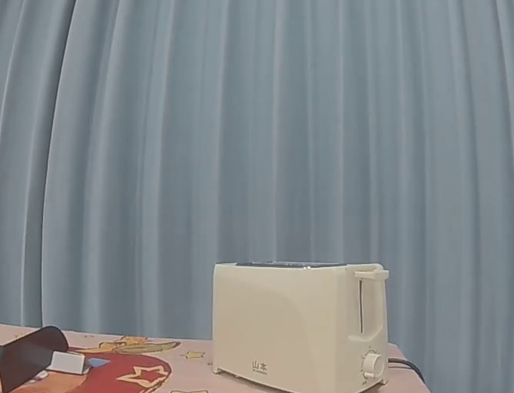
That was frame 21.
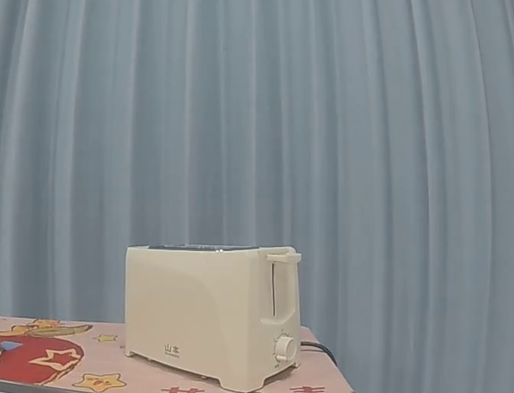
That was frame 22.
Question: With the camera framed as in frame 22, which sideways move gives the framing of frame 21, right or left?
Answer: Left

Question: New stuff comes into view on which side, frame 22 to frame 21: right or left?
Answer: Left

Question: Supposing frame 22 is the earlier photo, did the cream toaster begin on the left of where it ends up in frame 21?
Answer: Yes

